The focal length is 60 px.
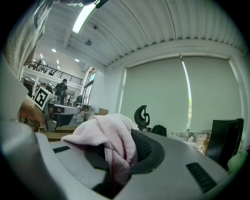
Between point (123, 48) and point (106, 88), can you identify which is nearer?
point (123, 48)

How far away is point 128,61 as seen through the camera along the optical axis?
6.076 ft

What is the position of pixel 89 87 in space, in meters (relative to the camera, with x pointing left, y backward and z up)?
(3.132, -4.579, 1.122)

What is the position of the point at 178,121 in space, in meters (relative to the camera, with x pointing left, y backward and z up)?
(-1.062, -0.932, -0.446)

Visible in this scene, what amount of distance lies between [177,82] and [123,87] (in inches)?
60.72

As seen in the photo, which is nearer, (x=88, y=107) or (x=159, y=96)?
(x=159, y=96)

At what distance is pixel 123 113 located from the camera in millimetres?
1777

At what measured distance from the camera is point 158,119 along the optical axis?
3.890 feet

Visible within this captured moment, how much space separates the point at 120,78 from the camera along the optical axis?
1.891 m

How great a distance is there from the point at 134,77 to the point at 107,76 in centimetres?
127.7

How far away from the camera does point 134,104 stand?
1617 mm

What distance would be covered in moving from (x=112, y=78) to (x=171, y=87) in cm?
197.0

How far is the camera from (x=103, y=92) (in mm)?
2373

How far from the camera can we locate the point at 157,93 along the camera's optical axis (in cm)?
129.7

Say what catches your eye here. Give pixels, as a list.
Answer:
- pink clothing (113, 134)

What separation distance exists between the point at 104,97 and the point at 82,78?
21.727 feet

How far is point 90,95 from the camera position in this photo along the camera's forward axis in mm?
3189

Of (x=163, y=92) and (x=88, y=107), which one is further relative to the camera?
(x=88, y=107)
